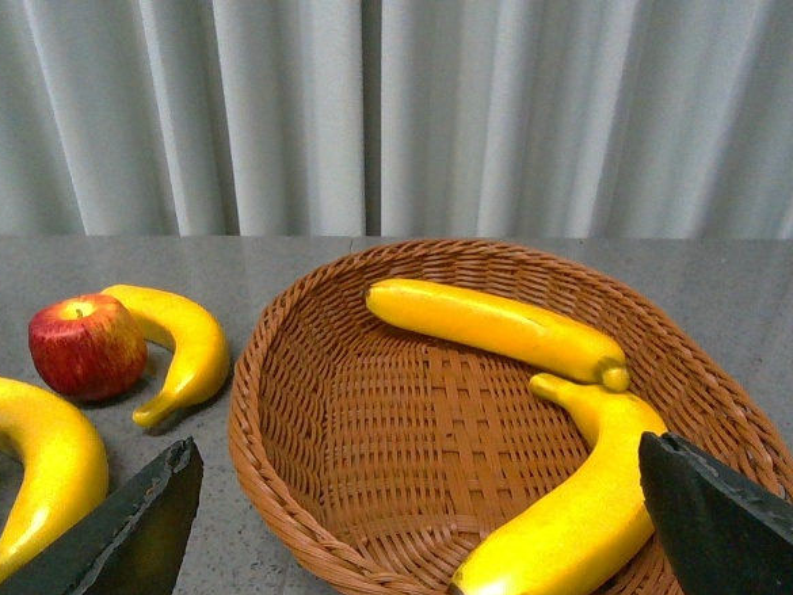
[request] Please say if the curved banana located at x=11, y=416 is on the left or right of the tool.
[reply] left
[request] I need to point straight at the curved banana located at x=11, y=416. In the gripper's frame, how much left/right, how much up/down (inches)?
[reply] 8.2in to the left; 4.9in down
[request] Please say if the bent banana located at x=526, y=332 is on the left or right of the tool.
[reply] right
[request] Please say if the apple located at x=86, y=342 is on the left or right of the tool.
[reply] left
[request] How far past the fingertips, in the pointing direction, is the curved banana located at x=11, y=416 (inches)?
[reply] approx. 6.5in
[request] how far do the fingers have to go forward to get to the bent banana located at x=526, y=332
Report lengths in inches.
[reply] approx. 9.3in
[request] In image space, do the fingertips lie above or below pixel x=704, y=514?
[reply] above
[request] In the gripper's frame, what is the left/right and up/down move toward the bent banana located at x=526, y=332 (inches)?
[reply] 4.0in to the right; 4.4in down
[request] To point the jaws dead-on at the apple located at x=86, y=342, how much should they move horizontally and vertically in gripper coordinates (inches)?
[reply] 7.2in to the left; 4.2in down
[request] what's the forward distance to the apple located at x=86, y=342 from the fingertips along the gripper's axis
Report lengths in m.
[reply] approx. 0.216m
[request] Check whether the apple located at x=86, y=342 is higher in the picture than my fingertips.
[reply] yes
